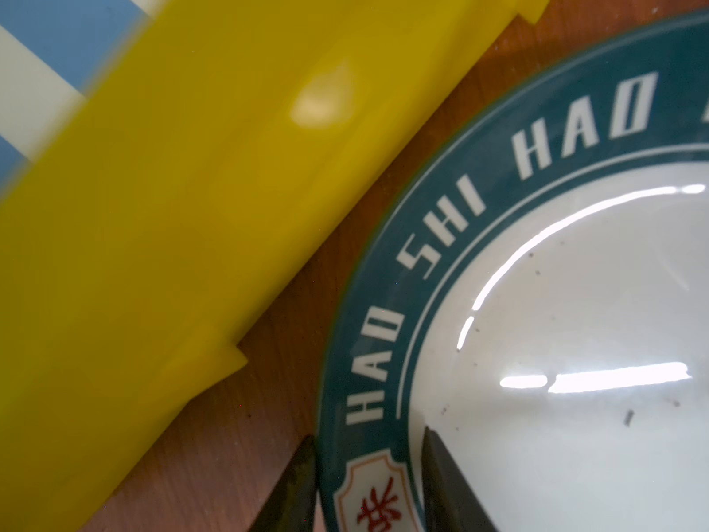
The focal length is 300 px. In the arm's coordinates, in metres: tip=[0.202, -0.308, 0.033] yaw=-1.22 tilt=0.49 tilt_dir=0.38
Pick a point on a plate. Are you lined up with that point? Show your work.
Plate: at (572, 314)
Where the gripper would land: (369, 448)
Offset right in the picture ≈ 0.064 m
Offset up in the picture ≈ 0.039 m
Picture right, in the arm's axes = (cos(yaw), sin(yaw)) = (cos(-1.22), sin(-1.22)) = (0.344, -0.939)
Picture up, in the arm's axes = (-sin(yaw), cos(yaw)) = (0.939, 0.344)
Move = offset right * picture right + offset up * picture up = 0.064 * (0.344, -0.939) + 0.039 * (0.939, 0.344) = (0.059, -0.047) m
New position = tip + move = (0.202, -0.308) + (0.059, -0.047) = (0.261, -0.355) m
Length of the move = sqrt(0.059^2 + (-0.047)^2) = 0.075 m
Lined up (within 0.02 m)? 0.075 >= 0.02, so no
